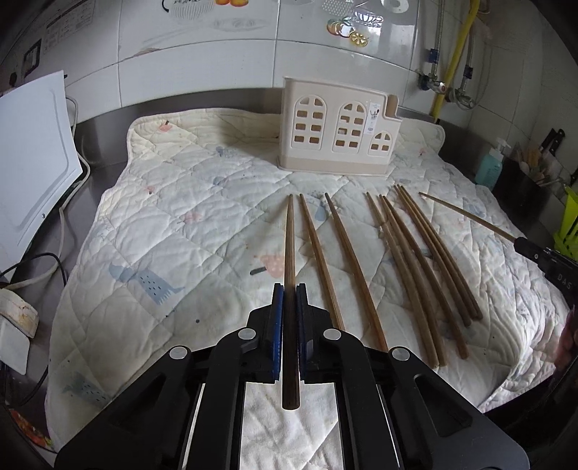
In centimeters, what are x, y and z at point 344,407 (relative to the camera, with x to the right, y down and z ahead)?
(1.5, 5.0, 4.8)

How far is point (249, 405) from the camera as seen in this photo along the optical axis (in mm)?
108

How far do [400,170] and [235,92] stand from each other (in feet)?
1.163

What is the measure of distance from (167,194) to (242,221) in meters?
0.124

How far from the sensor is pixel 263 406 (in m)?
0.109

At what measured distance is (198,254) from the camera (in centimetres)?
19.6

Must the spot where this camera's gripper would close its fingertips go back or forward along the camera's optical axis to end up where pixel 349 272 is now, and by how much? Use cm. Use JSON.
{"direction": "forward", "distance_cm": 6.8}

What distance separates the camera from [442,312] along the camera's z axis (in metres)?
0.167

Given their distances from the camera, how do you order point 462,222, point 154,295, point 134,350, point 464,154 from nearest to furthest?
point 134,350 → point 154,295 → point 462,222 → point 464,154

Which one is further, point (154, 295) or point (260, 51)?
point (260, 51)

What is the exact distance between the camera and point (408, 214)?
0.912 ft

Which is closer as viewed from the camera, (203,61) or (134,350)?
(134,350)

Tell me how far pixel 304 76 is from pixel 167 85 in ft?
0.924

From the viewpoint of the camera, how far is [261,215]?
24.7 centimetres

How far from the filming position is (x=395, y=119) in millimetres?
290

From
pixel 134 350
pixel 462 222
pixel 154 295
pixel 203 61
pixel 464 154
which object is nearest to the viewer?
pixel 134 350

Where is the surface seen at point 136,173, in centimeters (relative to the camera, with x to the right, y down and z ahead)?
(-26.7, -10.4, 30.6)

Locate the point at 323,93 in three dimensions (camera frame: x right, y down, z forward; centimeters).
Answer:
(4.3, -18.9, 25.4)

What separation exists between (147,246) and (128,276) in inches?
1.57

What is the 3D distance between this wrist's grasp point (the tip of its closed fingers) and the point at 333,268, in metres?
0.080

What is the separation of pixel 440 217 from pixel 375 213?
0.122 meters

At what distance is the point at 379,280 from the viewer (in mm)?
194

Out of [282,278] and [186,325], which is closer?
[186,325]

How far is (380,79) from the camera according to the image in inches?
15.76

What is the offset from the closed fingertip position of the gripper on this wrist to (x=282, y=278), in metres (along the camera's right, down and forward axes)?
(-0.007, 0.003, 0.055)

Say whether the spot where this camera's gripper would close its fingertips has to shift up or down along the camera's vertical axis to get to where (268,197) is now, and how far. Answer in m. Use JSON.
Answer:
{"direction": "up", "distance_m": 0.080}

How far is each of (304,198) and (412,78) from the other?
0.474 metres
